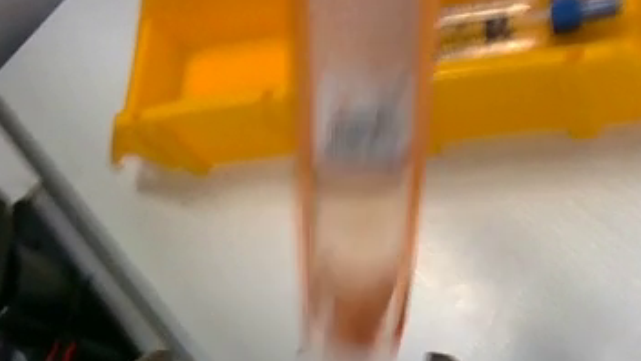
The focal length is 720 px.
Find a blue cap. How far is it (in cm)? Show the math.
Pixel: (570, 10)
Edges: (550, 13), (618, 13)
Apparent size = 618 - 550 = 68 px
Physical size ~ 3.7 cm
Distance = focal length * physical size / apparent size = 720 * 3.7 / 68 = 39.2 cm
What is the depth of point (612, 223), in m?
0.371
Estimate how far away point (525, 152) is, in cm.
40.3
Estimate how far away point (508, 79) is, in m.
0.348
